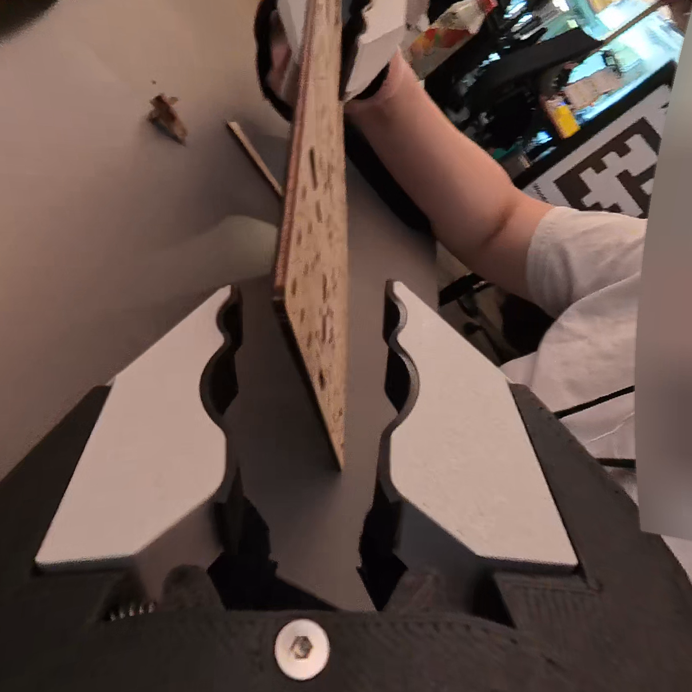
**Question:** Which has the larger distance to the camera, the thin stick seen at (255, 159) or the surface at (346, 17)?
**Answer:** The thin stick seen at (255, 159).

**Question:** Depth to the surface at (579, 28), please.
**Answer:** Approximately 203.9 centimetres.

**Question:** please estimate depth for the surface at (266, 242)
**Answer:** Approximately 27.8 centimetres.

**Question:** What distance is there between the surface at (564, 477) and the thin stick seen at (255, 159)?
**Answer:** Approximately 28.3 centimetres.

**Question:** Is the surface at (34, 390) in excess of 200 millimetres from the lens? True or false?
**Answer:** False.

